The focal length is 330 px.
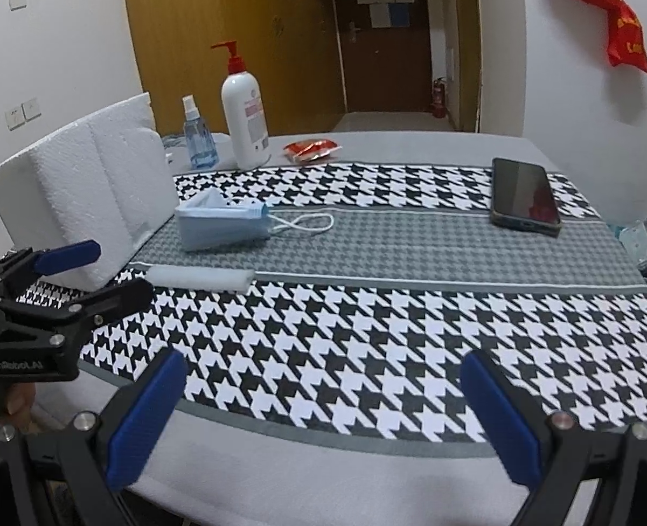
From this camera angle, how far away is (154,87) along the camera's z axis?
1429 millimetres

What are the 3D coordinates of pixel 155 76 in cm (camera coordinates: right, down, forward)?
(-89.7, -98.7, 138.9)

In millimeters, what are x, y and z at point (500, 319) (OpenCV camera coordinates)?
(123, 40, 205)

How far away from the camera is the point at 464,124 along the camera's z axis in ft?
8.149

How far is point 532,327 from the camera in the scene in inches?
7.60

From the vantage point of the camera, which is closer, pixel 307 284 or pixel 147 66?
pixel 307 284

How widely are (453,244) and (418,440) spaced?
17.8 cm

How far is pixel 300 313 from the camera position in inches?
9.27

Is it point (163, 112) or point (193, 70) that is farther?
point (163, 112)

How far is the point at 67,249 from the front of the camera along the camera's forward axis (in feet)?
0.649

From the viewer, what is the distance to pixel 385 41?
306.9cm

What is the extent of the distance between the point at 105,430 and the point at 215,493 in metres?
0.108

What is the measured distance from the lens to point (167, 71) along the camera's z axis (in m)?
1.361

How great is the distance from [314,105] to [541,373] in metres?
2.775

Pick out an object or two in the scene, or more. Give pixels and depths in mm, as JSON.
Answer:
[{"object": "foam strip", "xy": [201, 279], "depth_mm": 270}, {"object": "mask", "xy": [225, 226], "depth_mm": 292}, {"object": "blue spray bottle", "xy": [198, 142], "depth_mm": 498}, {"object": "dark phone", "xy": [524, 201], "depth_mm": 299}, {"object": "red packet", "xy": [311, 150], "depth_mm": 450}, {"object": "white pump bottle", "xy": [247, 120], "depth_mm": 433}]

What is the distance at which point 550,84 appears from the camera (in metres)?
0.926

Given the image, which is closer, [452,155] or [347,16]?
[452,155]

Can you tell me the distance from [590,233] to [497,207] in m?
0.114
